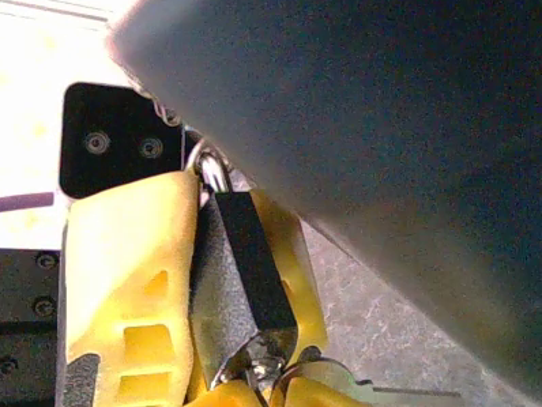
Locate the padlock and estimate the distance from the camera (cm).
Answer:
(243, 272), 9.0 cm

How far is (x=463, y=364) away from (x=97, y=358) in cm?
13.8

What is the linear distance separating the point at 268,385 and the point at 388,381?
0.16 m

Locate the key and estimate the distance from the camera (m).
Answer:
(270, 364), 0.092 m

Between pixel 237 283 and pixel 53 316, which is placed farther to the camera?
pixel 53 316

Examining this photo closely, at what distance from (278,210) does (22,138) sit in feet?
2.71

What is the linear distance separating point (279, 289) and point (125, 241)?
3.1 centimetres

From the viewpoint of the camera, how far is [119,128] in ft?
0.60

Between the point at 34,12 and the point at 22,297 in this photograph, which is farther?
the point at 34,12

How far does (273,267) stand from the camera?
0.304ft

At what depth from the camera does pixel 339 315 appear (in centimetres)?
27.9

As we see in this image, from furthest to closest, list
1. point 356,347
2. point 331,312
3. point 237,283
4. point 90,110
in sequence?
point 331,312, point 356,347, point 90,110, point 237,283

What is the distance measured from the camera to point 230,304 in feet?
0.30

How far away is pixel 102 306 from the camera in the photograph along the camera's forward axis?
9.6 centimetres

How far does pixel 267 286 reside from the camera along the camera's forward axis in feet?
0.29

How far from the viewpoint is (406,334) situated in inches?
8.75

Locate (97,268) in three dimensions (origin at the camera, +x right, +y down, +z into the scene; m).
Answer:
(-0.032, 0.012, 0.100)

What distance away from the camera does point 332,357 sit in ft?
0.93

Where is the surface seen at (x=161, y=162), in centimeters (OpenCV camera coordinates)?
(-3.8, -1.4, 18.7)
